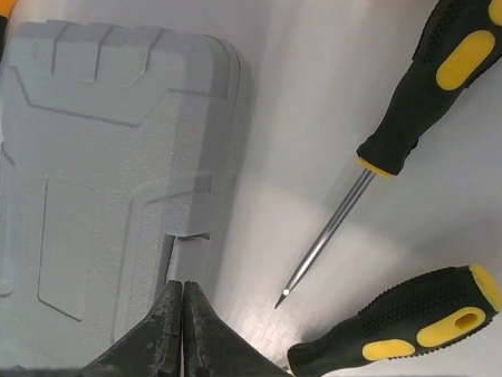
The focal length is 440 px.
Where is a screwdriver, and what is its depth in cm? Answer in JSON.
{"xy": [444, 306], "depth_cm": 14.7}
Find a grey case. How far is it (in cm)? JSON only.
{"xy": [124, 122], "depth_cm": 17.5}
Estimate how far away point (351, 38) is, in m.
0.17
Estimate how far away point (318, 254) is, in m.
0.19
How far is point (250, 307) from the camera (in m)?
0.21
